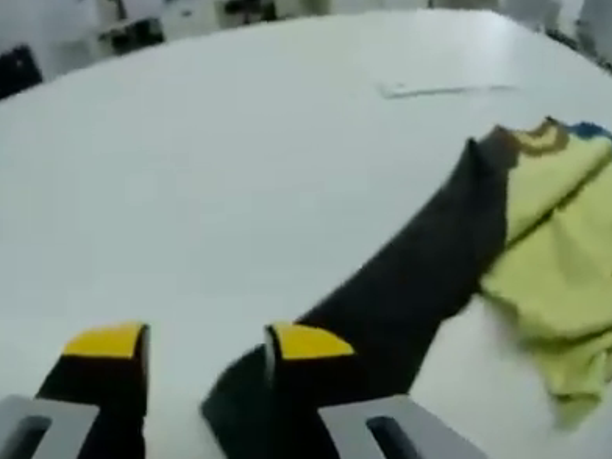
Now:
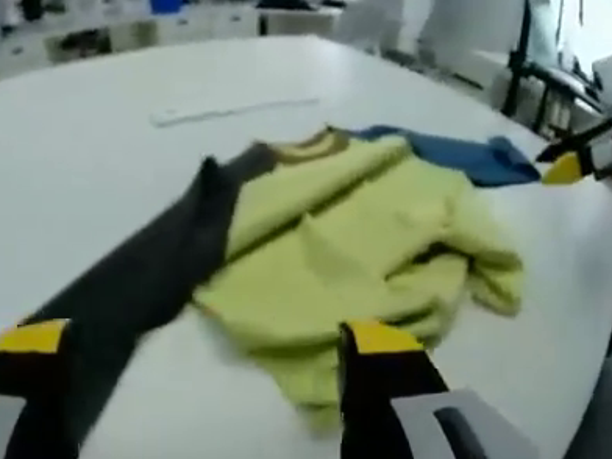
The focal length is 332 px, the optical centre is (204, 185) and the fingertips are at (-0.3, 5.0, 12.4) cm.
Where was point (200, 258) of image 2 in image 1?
[485, 244]
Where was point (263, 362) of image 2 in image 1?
[534, 352]
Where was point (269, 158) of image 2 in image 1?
[511, 145]
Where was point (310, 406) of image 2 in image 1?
[560, 397]
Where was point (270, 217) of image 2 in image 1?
[534, 209]
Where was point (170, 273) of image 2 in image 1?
[461, 257]
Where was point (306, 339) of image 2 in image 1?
[570, 333]
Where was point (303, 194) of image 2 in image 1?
[553, 189]
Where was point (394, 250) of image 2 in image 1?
out of view
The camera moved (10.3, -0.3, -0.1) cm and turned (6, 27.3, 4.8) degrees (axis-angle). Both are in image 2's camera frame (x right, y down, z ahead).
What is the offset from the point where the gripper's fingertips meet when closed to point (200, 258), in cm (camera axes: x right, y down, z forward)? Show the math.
Match in image 1: (485, 244)
Lens distortion: too large to triangulate
Estimated depth ≈ 22.7 cm
Right of the camera = (x − centre x) × depth ÷ focal length = (200 − 204) × 22.7 ÷ 332 = -0.3 cm
Down from the camera = (y − centre y) × depth ÷ focal length = (258 − 185) × 22.7 ÷ 332 = 5.0 cm
Offset = (right, down, depth) − fingertips = (-0.3, 5.0, 22.7) − (-0.3, 5.0, 12.4) = (0.0, 0.0, 10.3) cm
Between the fingers? no
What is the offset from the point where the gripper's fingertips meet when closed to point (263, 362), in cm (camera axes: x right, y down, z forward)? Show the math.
Match in image 1: (534, 352)
Lens distortion: too large to triangulate
Estimated depth ≈ 17.0 cm
Right of the camera ≈ 3.4 cm
Down from the camera ≈ 10.3 cm
Offset = (right, down, depth) − fingertips = (3.4, 10.3, 17.0) − (-0.3, 5.0, 12.4) = (3.7, 5.3, 4.6) cm
Between the fingers? no
